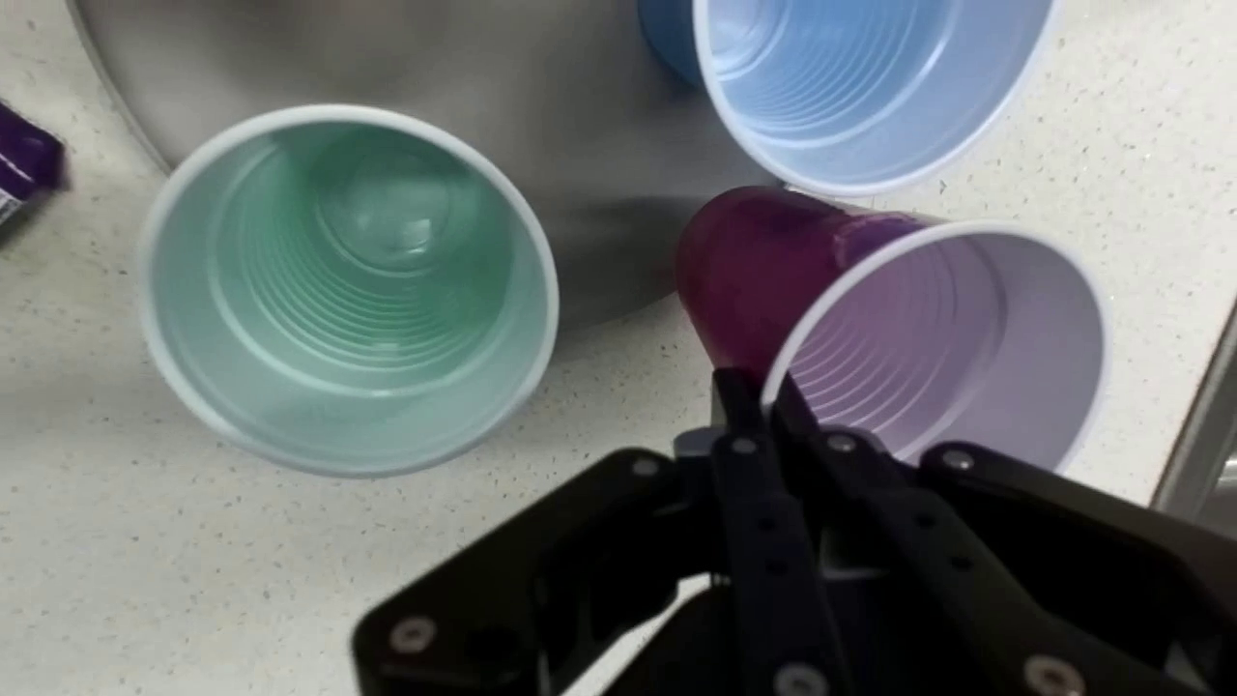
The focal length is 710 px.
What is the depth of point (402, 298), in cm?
26.6
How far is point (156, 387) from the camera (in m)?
0.289
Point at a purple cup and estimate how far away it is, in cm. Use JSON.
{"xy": [925, 317], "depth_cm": 21.0}
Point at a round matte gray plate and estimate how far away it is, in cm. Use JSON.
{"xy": [534, 75], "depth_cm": 26.2}
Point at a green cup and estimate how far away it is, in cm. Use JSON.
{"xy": [350, 286], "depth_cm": 25.7}
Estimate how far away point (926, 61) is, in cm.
19.9
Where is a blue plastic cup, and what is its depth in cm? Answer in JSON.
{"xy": [856, 85], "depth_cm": 21.6}
